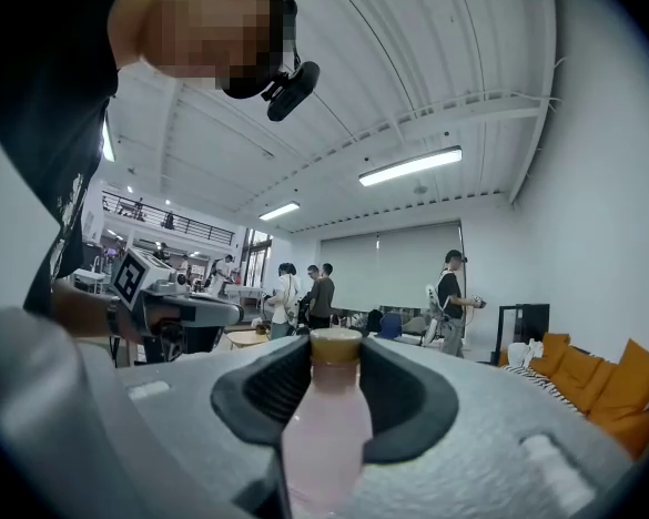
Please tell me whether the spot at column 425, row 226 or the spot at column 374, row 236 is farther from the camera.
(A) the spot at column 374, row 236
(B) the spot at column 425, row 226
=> A
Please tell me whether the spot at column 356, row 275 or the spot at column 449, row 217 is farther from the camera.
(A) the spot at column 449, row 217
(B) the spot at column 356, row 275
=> B
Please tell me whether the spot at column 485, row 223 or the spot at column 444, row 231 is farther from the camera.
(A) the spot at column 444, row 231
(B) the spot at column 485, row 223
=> A
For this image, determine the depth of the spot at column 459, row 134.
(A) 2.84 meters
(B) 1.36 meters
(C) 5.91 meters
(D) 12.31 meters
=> B
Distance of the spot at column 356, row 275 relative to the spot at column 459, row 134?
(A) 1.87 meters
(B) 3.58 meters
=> B
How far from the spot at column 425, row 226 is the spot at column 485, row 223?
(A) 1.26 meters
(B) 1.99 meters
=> A
